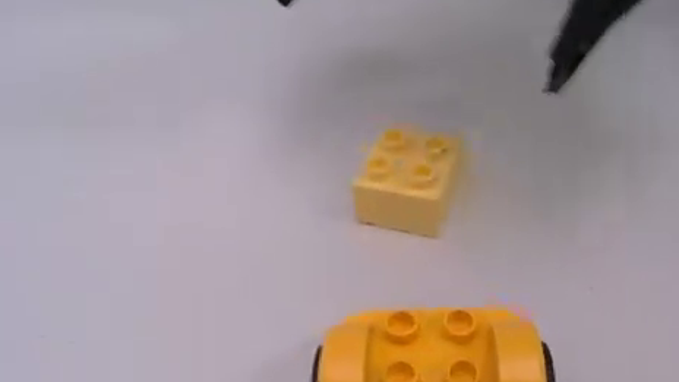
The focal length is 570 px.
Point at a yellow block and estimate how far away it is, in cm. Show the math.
Location: (401, 189)
Edges: (396, 228), (416, 130)
Apparent span = sqrt((416 - 396)^2 + (228 - 130)^2) = 100 px
Actual span: about 3.8 cm
Depth = focal length * actual span / apparent span = 570 * 3.8 / 100 = 21.7 cm
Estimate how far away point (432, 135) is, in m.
0.212
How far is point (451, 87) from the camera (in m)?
0.271
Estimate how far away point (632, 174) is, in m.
0.225
